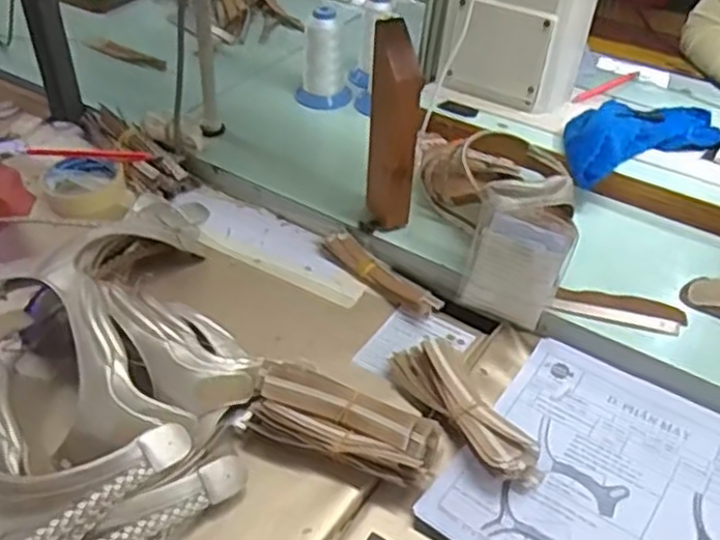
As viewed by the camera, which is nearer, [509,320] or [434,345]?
[434,345]

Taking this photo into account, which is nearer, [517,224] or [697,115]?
[517,224]

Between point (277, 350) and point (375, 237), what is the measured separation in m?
0.16

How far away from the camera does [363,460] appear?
0.53 metres

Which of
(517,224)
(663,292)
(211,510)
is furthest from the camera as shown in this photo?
(663,292)

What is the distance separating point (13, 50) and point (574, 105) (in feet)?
2.42

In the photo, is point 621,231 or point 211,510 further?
point 621,231

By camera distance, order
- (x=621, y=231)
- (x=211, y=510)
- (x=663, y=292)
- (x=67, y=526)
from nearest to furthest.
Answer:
1. (x=67, y=526)
2. (x=211, y=510)
3. (x=663, y=292)
4. (x=621, y=231)

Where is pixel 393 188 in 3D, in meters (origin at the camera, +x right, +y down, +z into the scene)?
(0.031, -0.076, 0.695)

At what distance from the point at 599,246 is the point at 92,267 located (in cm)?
47.0

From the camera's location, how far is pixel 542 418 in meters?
0.60

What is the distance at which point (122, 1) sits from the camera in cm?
113.8

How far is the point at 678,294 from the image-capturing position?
2.190 ft

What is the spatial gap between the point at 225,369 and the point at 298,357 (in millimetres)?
76

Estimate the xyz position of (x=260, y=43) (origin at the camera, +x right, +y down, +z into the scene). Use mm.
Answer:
(-139, -316, 1038)

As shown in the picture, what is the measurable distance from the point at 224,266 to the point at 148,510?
27.9 cm

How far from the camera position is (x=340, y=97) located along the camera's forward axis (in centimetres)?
92.0

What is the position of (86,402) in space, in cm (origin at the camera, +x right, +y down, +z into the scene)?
(-20.2, 9.8, 54.6)

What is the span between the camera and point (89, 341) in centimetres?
56.2

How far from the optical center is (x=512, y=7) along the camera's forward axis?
81.8 cm

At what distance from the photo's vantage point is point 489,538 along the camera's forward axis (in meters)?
0.52

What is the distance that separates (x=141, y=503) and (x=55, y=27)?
22.43 inches

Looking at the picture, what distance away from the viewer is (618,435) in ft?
1.92
